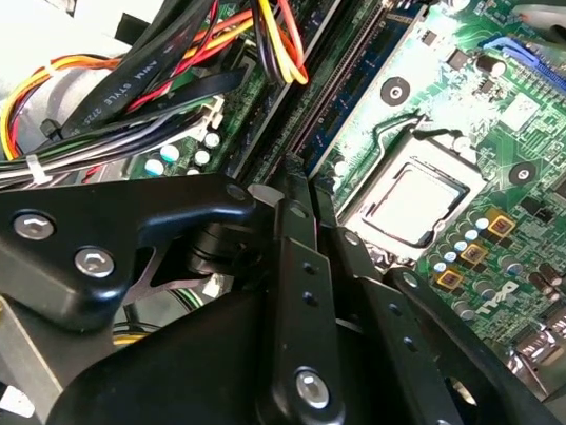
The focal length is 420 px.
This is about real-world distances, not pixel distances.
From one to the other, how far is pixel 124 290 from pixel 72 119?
6.9 cm

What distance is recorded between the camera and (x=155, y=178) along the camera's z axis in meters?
0.10

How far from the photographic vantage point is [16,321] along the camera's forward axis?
0.07 metres

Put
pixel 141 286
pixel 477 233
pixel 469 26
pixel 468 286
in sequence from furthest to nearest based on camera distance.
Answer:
1. pixel 468 286
2. pixel 477 233
3. pixel 469 26
4. pixel 141 286

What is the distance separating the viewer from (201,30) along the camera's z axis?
112 mm

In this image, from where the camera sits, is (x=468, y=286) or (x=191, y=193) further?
(x=468, y=286)

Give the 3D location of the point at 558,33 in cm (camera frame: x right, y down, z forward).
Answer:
(8.3, -5.4, 12.9)

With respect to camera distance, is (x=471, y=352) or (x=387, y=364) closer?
(x=387, y=364)

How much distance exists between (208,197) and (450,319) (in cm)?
7.0

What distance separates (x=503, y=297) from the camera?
23.3 cm

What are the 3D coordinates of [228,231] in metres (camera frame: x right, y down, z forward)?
(-0.014, 0.005, 0.107)

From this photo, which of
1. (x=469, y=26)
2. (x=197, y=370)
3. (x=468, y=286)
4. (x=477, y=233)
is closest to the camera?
(x=197, y=370)

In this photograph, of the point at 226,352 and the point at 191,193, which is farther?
the point at 191,193

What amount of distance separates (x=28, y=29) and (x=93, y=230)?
141mm

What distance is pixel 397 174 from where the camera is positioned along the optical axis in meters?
0.18

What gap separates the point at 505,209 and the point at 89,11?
0.625ft

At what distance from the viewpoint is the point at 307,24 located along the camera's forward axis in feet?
0.48

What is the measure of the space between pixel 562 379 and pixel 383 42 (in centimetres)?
19.6

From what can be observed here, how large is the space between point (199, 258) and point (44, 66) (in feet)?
0.35

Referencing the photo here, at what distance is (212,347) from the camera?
2.79 inches

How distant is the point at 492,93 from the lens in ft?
0.57

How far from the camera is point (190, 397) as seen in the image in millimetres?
61

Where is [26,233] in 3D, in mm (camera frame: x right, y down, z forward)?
(-43, 4, 68)
